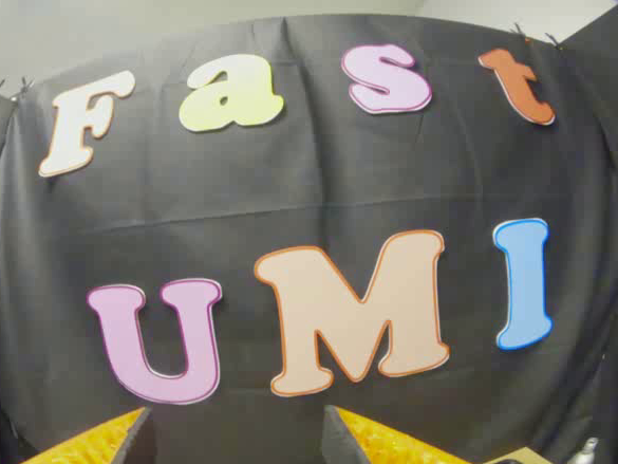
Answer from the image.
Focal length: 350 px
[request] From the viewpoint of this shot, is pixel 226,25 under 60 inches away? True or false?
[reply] True.
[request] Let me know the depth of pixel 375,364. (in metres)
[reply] 0.635 metres.
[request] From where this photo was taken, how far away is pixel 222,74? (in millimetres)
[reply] 751 millimetres.
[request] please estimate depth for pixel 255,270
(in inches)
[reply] 25.5 inches.
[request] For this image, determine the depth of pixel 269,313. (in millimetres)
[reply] 637 millimetres.
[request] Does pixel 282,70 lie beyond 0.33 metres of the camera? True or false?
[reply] True.
